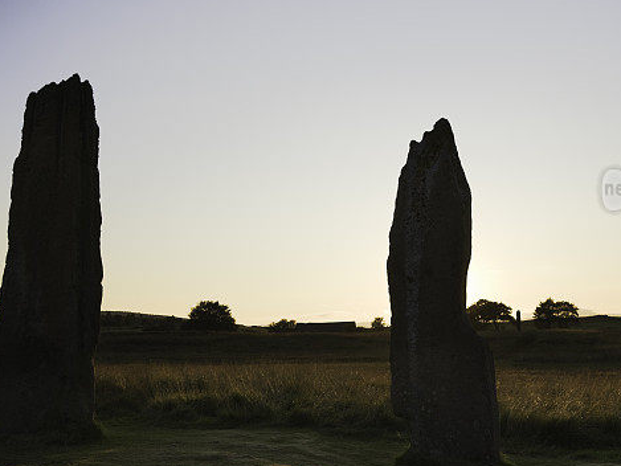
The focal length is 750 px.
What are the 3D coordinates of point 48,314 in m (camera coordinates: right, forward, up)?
(-4.41, 13.14, -1.36)

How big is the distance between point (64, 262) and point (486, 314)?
66.5m

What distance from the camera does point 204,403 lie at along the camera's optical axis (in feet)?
52.7

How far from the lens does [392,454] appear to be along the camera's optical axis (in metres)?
12.2

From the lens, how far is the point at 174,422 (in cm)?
1542

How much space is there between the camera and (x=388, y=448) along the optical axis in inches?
504

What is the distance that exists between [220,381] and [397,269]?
5150 millimetres

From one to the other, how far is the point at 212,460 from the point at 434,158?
213 inches

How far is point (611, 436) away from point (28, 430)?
9.72 metres

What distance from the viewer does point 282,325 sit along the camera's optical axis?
245ft

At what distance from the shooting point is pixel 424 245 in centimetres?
1092

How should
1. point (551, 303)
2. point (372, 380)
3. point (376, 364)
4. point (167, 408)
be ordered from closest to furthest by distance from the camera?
1. point (167, 408)
2. point (372, 380)
3. point (376, 364)
4. point (551, 303)

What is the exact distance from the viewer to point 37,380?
1303 centimetres

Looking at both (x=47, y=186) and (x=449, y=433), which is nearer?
(x=449, y=433)

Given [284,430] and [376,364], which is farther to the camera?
[376,364]

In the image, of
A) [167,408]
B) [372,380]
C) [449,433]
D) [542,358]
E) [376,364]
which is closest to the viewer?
[449,433]

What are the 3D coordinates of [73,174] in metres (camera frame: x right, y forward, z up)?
(-4.21, 13.69, 1.06)

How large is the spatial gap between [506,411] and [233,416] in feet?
17.4

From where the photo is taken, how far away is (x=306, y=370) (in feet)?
70.9

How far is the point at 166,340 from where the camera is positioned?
49.7 m

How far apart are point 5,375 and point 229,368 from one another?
9.63 m

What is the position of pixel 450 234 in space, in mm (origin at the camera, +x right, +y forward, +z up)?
(2063, 10889, -31)

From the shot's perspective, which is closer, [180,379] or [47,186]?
[47,186]
